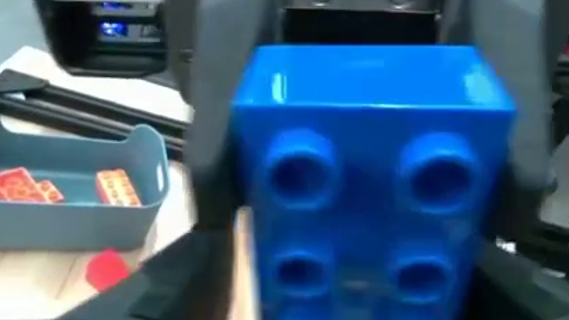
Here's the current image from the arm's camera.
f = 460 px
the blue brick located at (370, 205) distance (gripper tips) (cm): 5.4
